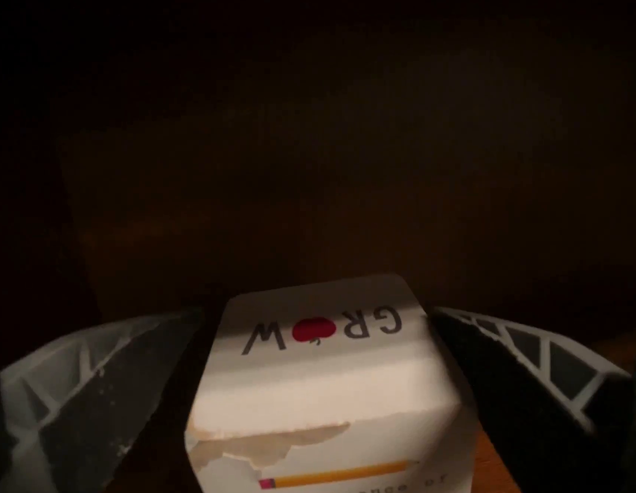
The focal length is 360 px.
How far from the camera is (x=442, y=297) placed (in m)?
0.332

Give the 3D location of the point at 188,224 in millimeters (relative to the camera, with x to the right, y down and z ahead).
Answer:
(-105, -17, 288)

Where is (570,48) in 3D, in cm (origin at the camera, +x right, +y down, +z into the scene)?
(21.4, -16.4, 26.4)

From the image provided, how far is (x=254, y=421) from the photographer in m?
0.088

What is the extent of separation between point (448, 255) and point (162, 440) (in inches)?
11.07

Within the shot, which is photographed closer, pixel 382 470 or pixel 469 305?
pixel 382 470

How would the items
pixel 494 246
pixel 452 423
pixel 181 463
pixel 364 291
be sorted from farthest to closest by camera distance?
pixel 494 246, pixel 181 463, pixel 364 291, pixel 452 423

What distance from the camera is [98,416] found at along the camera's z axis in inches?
2.88

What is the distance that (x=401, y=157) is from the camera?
285 mm

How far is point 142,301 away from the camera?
30.8 centimetres

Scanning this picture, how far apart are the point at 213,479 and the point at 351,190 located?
0.232 meters

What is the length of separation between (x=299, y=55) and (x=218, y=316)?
0.226m

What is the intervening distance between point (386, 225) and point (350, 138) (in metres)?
0.078

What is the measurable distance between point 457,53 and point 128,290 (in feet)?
1.096

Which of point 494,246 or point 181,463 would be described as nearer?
point 181,463

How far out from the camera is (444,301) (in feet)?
1.094

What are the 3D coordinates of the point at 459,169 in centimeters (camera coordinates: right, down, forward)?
(11.8, -6.3, 29.2)

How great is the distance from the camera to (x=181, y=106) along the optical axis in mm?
257

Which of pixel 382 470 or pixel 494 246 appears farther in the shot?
pixel 494 246

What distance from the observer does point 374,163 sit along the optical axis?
0.284 m

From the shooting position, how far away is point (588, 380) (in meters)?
0.066

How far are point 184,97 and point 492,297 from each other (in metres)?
0.319

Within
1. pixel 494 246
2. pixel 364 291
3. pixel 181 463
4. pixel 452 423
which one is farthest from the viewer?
pixel 494 246
